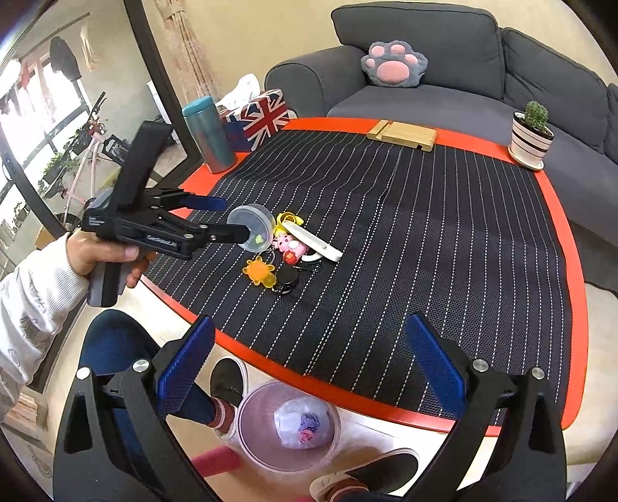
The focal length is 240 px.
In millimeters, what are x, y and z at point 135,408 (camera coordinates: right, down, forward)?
(-50, 46, 44)

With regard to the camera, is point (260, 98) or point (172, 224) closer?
point (172, 224)

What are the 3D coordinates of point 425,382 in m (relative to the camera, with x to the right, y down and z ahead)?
(0.098, 0.111, 0.160)

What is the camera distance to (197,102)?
342mm

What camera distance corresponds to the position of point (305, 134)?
1.579 ft

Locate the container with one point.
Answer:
[253, 228]

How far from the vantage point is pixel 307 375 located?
187mm

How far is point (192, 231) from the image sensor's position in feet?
0.603

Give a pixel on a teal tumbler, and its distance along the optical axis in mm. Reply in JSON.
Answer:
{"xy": [209, 131], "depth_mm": 383}

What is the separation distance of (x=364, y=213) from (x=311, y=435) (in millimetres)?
544

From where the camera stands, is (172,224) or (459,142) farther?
(459,142)

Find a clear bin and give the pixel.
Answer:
(247, 436)

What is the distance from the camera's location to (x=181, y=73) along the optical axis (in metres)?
0.970

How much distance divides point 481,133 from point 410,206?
1.502 ft

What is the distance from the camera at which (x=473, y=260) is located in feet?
0.718

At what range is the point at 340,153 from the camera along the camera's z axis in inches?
15.65

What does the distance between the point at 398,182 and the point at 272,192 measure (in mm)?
187

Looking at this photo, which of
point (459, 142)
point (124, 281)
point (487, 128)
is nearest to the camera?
point (124, 281)

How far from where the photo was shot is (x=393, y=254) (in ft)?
0.816

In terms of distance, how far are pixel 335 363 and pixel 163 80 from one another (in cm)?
175.7
